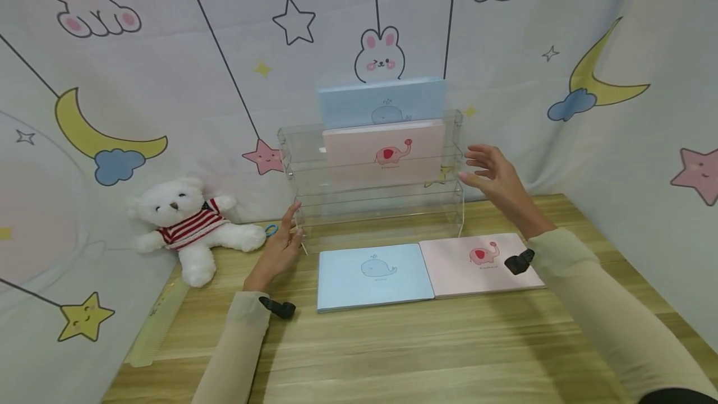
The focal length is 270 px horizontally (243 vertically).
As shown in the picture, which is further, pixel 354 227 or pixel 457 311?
pixel 354 227

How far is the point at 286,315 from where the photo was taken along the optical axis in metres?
0.510

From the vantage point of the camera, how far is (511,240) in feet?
1.992

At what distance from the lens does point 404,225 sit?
2.257 feet

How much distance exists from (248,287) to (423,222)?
0.424 meters

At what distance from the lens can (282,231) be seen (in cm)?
56.3

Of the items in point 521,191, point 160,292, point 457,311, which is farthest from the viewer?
point 160,292

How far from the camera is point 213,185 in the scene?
663 millimetres

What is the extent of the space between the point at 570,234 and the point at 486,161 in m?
0.201

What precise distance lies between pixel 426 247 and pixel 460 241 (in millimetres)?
79

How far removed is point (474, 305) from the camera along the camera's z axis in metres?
0.518

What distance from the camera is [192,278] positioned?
56.1 centimetres

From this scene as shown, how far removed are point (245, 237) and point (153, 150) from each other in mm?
279

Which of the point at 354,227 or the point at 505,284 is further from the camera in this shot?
the point at 354,227

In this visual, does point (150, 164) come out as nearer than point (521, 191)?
No

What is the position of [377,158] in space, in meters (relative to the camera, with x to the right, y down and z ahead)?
(0.028, -0.094, 0.544)

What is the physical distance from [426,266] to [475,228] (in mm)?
178

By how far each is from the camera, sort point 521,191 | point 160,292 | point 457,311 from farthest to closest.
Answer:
1. point 160,292
2. point 457,311
3. point 521,191

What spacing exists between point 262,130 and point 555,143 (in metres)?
0.647

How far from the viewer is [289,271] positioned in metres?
0.611

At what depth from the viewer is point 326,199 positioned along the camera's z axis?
688 mm

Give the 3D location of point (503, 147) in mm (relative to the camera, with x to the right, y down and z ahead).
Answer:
(318, -137, 623)

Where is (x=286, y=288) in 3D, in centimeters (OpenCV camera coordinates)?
(-16.3, 20.2, 58.0)
